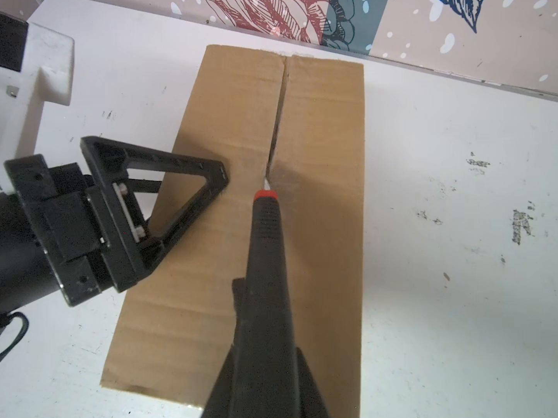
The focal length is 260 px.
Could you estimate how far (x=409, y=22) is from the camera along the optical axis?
0.427 metres

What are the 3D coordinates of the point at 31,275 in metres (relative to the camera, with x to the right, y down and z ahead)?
(-0.120, 0.030, 0.119)

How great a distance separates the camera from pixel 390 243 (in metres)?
0.334

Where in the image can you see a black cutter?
(266, 232)

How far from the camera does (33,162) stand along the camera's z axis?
4.20 inches

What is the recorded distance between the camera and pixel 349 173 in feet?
0.587

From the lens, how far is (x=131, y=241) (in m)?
0.117

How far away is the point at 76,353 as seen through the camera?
0.880 feet

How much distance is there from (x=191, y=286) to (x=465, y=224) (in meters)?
0.355

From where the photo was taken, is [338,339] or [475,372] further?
[475,372]

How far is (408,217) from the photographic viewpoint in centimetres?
34.8

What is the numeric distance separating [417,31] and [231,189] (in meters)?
0.446

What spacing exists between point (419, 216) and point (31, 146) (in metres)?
0.384

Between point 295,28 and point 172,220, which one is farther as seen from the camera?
point 295,28

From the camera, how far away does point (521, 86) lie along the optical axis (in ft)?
1.526

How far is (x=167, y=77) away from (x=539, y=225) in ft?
1.848

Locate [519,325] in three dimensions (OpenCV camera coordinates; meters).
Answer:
(0.272, 0.124, 0.309)

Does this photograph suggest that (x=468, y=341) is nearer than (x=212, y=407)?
No
